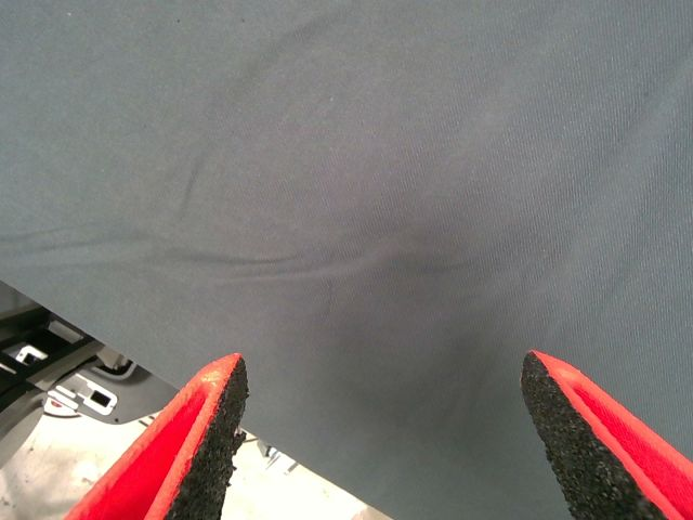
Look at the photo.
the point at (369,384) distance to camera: 205 mm
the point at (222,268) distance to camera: 189 mm
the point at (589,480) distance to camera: 72 mm
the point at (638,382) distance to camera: 200 mm
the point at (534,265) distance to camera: 185 mm
